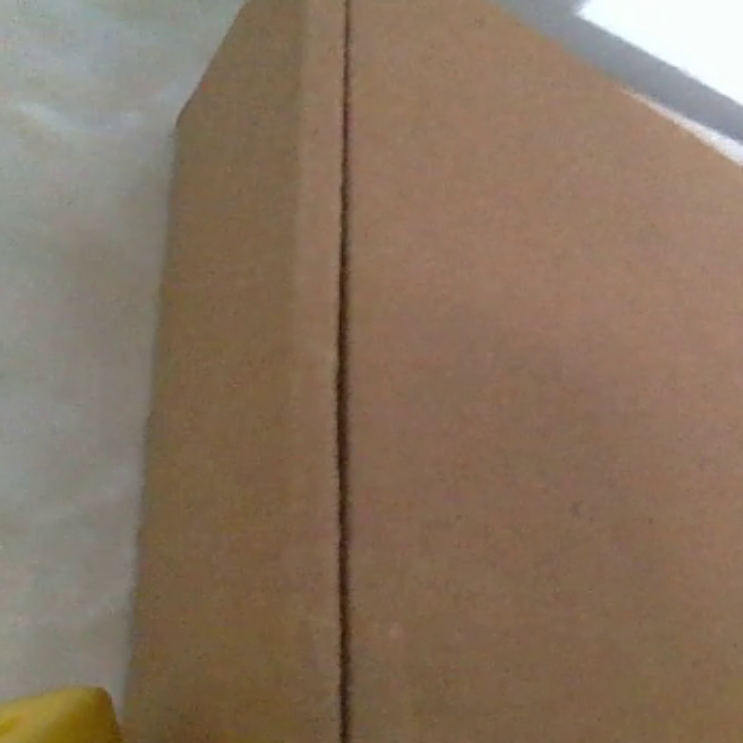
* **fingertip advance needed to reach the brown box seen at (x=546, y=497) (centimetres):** 1.7
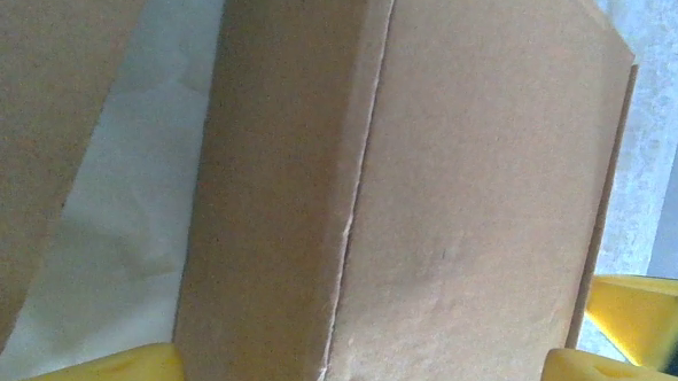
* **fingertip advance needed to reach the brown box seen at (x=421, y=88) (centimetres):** 2.0
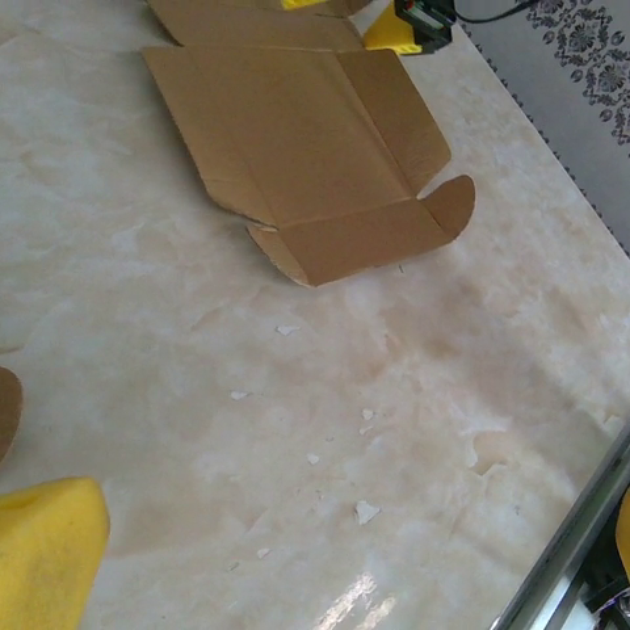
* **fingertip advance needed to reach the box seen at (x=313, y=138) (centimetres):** 34.7
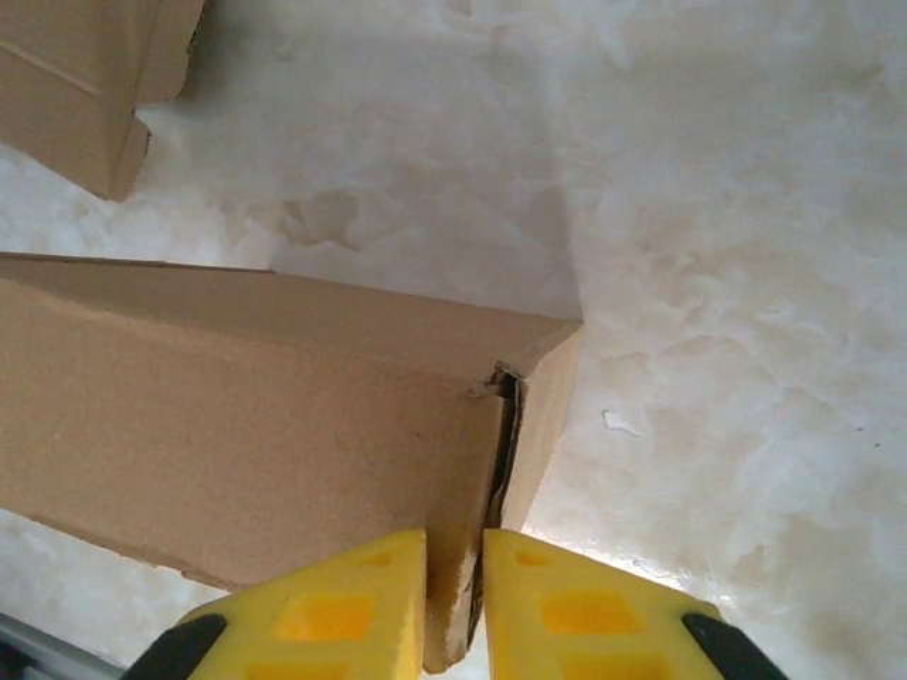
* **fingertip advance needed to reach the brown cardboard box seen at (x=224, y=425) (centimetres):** 1.7
